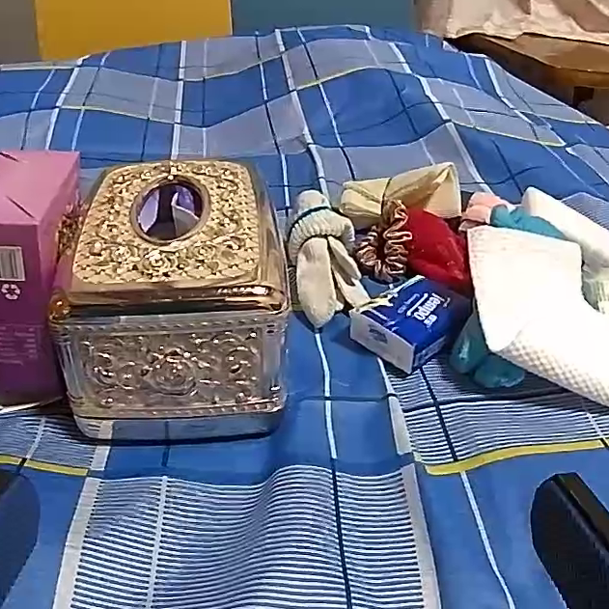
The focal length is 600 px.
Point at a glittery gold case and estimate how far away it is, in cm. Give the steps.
Pixel: (168, 322)
Opposite edges: (50, 304), (288, 295)
Span in the image = √((288 - 50)² + (304 - 295)²) = 238 px
Actual span ≈ 11.6 cm
Distance = focal length · actual span / span in the image = 600 · 11.6 / 238 = 29.2 cm
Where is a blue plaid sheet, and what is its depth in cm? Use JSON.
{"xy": [323, 601], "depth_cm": 23.6}
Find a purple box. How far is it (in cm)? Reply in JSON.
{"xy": [7, 213], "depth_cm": 27.8}
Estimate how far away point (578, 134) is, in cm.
74.5
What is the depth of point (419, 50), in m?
0.88
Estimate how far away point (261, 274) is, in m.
0.29
